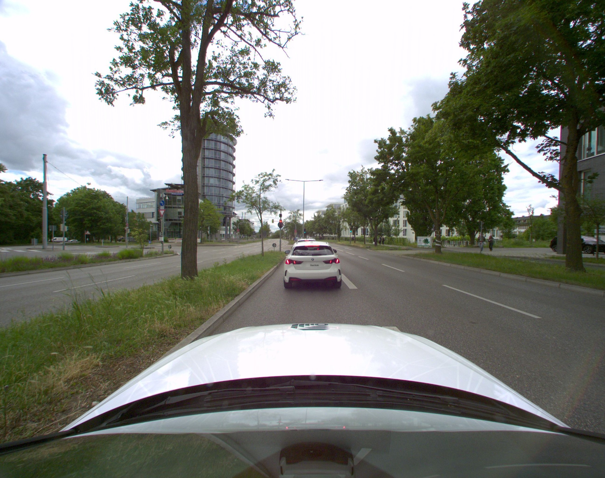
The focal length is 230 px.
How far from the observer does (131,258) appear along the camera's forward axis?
18.1 m

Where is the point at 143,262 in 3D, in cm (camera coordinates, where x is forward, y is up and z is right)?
(1634, -179, -1180)

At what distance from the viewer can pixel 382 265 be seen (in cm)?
1276

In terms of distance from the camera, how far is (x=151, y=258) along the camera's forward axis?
19.7 meters

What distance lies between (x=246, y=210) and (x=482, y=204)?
93.9ft

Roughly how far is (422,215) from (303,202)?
60.7 ft

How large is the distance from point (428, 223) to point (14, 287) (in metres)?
34.6

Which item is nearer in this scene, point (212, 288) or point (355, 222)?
point (212, 288)

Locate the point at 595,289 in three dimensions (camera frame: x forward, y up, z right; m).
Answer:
(5.84, -1.32, 7.46)

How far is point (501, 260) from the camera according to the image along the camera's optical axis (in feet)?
37.2

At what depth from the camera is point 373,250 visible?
26.7 metres

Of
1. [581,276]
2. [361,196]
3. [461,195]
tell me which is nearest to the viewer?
[581,276]

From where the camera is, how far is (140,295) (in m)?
4.78

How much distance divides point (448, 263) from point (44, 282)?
17.8m

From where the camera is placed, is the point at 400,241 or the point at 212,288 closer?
the point at 212,288

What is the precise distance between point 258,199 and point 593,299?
47.2 feet

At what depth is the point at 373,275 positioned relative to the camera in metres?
9.09

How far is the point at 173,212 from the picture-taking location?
213 ft

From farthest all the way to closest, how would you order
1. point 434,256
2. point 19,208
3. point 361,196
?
point 19,208 > point 361,196 > point 434,256

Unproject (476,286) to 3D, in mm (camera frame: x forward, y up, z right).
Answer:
(7014, -1488, 5251)

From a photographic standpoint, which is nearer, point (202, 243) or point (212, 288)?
point (212, 288)

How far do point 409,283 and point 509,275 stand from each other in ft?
13.8

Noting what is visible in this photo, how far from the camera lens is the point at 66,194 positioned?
54887mm
